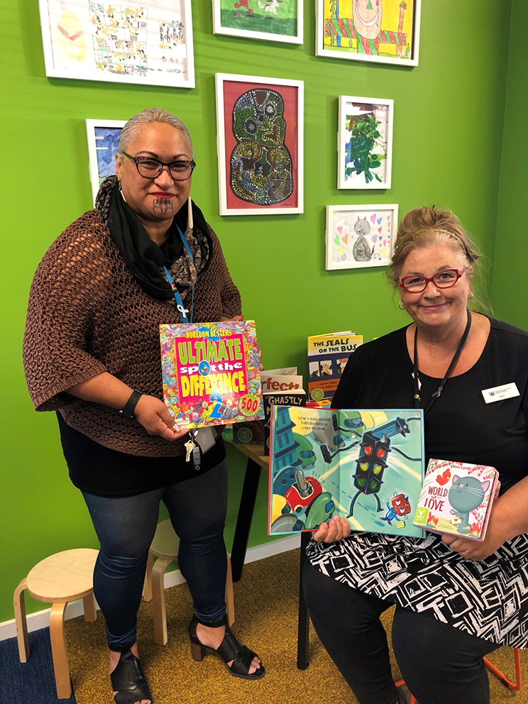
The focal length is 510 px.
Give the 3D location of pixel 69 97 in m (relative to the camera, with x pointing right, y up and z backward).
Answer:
(-0.64, 0.84, -1.69)

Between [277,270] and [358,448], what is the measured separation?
1.02 m

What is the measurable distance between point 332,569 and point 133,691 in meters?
0.82

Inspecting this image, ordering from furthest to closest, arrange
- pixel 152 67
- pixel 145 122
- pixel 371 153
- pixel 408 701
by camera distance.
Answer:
pixel 371 153
pixel 152 67
pixel 408 701
pixel 145 122

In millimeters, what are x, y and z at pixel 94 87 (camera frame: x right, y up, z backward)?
(-572, 889, -1716)

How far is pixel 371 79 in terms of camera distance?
2182mm

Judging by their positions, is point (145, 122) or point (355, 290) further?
point (355, 290)

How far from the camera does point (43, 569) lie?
179 cm

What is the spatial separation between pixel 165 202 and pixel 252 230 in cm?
82

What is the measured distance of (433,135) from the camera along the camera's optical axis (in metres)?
2.39

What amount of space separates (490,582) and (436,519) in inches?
8.3

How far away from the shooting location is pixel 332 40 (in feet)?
6.68

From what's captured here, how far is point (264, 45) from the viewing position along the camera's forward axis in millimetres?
1941

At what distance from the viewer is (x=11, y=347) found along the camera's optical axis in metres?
1.76

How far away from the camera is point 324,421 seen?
1392 millimetres

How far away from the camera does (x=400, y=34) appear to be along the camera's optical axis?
218cm

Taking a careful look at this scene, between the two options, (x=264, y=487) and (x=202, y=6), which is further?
(x=264, y=487)

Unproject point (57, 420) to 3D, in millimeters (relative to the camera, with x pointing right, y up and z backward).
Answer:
(-693, -230, -1714)

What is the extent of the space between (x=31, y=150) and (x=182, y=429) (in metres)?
1.08

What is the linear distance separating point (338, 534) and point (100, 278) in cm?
90

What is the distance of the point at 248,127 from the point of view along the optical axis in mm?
1966

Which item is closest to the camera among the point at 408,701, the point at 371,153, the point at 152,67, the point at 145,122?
the point at 145,122

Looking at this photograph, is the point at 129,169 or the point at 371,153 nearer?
the point at 129,169
